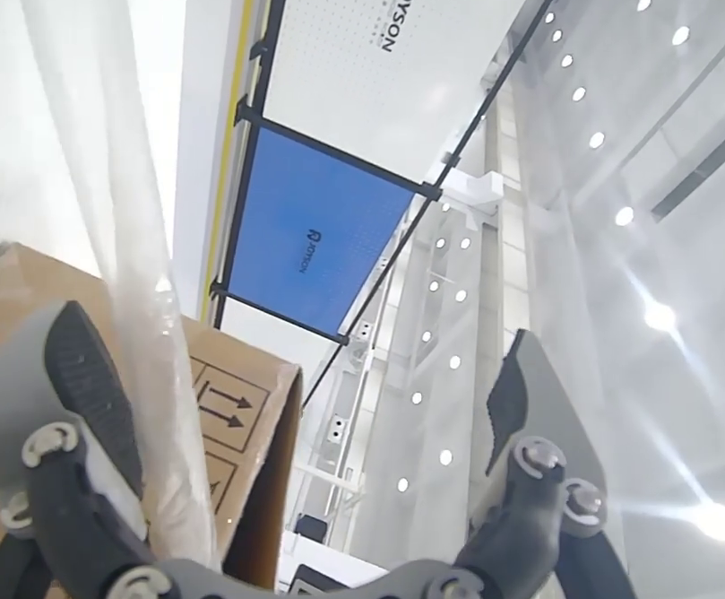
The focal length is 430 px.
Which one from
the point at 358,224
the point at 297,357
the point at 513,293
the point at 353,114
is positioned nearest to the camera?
the point at 353,114

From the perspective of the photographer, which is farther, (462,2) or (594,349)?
(594,349)

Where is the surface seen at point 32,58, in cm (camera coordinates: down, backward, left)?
(-10.6, -16.7, 14.3)

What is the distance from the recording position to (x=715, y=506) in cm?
458.2

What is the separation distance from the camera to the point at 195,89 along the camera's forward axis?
1650mm

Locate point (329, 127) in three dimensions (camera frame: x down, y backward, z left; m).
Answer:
(-0.876, -2.208, 0.169)

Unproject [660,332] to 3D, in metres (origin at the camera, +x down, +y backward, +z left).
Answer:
(0.421, -5.778, -3.731)

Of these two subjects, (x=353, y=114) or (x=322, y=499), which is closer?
(x=353, y=114)

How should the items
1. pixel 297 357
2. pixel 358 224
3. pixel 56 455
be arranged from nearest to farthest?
pixel 56 455, pixel 358 224, pixel 297 357

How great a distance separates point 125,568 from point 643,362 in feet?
22.480

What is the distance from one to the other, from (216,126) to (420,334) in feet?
22.860

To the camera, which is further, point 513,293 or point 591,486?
point 513,293

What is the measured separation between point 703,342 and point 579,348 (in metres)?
1.571

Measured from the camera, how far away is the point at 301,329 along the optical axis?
3.292 m

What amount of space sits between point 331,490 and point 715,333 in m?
5.361

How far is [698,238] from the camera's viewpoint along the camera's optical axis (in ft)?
18.728

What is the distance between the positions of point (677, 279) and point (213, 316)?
570.5cm

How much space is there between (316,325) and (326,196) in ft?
3.548

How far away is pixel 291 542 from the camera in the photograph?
212.41 inches

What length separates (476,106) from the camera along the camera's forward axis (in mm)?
2086

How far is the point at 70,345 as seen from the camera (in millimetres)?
91

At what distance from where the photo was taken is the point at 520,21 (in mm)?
1976

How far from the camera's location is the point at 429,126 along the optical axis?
2137mm
